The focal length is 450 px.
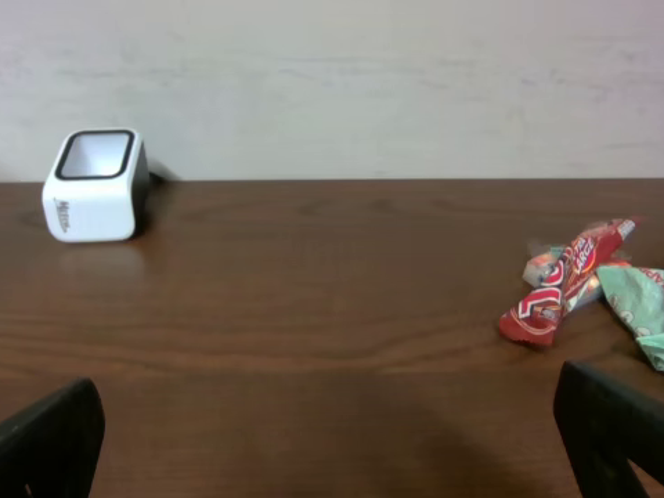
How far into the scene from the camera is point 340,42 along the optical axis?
52.3 cm

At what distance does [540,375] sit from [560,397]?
10.29 inches

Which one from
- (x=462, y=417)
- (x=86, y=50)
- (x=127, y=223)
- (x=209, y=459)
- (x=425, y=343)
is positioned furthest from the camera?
(x=86, y=50)

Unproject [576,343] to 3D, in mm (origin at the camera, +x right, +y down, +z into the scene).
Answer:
(190, 74, 354)

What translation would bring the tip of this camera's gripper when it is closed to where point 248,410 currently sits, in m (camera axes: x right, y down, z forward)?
(-0.052, 0.071, 0.197)

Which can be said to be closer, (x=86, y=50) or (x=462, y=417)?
(x=462, y=417)

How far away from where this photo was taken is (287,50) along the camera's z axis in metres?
0.524

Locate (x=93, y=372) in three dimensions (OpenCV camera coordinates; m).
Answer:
(-0.170, 0.088, 0.314)

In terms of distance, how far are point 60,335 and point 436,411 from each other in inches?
11.37

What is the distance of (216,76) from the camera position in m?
0.534

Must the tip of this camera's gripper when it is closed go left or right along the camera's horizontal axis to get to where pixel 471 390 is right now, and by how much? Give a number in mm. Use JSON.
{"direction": "right", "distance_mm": 99}

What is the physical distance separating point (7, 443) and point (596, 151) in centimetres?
69.9

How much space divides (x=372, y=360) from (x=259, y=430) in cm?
9.8

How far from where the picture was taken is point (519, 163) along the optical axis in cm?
61.4

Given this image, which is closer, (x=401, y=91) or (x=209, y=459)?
(x=209, y=459)

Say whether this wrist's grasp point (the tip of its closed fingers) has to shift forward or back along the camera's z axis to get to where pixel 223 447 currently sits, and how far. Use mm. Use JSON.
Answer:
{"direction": "forward", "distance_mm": 173}

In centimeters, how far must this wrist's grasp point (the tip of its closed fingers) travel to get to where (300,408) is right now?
21.2

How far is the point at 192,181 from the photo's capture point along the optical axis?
23.54 inches

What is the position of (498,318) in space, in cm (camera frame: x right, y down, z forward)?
(13.8, 5.8, 37.7)

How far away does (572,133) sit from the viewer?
597 millimetres

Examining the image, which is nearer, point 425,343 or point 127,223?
point 425,343

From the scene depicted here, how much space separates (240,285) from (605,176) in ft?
1.745

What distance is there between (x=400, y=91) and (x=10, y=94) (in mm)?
478

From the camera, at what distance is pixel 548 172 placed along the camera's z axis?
624 millimetres

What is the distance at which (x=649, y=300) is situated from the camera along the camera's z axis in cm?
35.2

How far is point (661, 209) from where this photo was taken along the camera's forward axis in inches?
21.77

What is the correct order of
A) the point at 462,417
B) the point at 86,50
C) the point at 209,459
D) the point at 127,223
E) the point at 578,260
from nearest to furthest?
the point at 209,459 → the point at 462,417 → the point at 578,260 → the point at 127,223 → the point at 86,50
